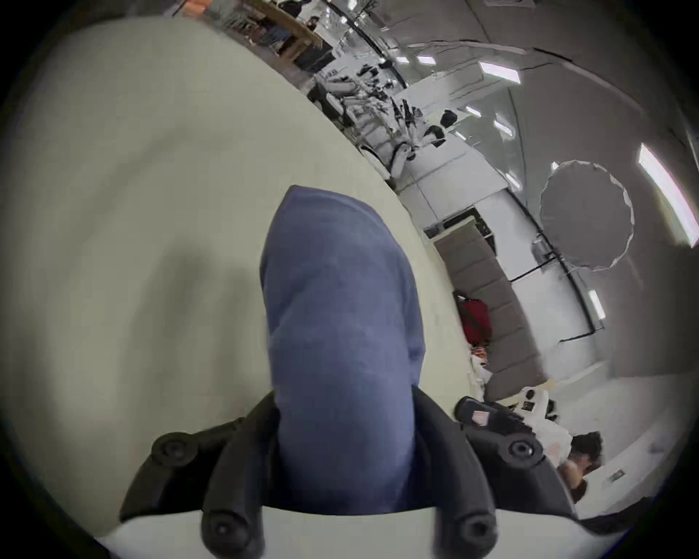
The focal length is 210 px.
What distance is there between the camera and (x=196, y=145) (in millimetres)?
130

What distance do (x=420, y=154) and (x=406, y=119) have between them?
1.85 metres

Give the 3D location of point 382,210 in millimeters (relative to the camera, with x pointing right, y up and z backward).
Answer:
(97, 205, -584)

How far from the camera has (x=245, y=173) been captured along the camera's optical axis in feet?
0.58

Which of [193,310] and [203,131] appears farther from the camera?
[203,131]

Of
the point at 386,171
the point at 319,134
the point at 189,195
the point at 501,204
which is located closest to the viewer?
the point at 189,195

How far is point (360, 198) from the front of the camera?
0.46m

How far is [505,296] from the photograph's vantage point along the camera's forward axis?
3.087 ft

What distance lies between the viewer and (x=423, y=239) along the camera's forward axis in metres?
1.03

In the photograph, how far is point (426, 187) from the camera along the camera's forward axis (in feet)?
9.85

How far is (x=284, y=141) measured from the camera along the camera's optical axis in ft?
0.91

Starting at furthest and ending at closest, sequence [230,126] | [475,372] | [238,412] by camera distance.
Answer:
[475,372] > [230,126] > [238,412]

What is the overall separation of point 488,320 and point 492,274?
307 mm

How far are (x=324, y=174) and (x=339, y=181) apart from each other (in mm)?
54

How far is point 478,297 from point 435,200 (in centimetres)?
228.9

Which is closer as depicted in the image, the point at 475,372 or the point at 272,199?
the point at 272,199

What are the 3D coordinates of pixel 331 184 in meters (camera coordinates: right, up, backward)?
(-0.033, 0.175, -0.350)

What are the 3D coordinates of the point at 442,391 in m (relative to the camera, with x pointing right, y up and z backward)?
(0.191, -0.229, -0.359)

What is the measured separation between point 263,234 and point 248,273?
45 mm

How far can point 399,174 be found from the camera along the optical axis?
2.40m

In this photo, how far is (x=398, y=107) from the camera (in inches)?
73.60

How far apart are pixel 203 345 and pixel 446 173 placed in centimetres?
363.6

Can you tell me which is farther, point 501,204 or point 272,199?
point 501,204
